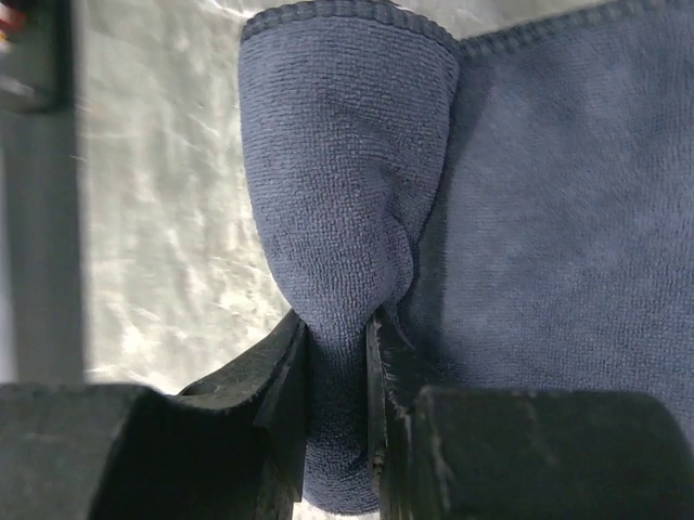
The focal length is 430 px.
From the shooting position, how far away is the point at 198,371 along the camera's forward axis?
22.2 cm

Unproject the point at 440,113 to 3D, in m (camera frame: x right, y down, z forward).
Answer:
(0.025, -0.042, 0.123)

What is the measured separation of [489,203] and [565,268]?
30mm

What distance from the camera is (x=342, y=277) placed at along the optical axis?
4.54 inches

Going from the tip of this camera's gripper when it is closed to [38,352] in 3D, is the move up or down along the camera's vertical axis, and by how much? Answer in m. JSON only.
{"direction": "down", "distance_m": 0.053}

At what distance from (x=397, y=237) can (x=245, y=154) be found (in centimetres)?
5.0

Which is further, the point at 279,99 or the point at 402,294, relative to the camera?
the point at 402,294

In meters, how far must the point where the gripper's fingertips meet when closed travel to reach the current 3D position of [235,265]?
0.075

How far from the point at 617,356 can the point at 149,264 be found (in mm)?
227

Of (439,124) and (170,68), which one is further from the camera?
(170,68)

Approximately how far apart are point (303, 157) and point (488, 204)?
0.063 meters

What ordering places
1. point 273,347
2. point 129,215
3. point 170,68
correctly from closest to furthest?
point 273,347, point 170,68, point 129,215

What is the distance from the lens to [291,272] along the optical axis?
0.117 m

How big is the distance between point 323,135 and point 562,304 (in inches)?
3.36

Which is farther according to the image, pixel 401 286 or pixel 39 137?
pixel 39 137

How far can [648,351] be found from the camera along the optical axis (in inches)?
4.59

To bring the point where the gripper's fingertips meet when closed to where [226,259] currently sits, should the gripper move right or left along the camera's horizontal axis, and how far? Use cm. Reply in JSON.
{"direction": "left", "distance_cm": 5.7}

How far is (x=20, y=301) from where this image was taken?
0.328m

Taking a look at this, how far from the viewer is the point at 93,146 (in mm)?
264

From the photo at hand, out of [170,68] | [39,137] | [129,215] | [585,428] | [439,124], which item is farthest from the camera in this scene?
[39,137]

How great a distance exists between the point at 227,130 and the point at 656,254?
0.175m

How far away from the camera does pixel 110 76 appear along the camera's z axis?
24.9cm

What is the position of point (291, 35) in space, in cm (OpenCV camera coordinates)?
(-1.6, -5.6, 10.7)

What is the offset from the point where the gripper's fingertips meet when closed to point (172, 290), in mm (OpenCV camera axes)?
(-93, -1, 80)

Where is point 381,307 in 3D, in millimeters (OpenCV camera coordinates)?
(7, 14, 125)

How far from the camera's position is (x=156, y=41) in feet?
0.732

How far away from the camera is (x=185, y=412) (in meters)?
0.033
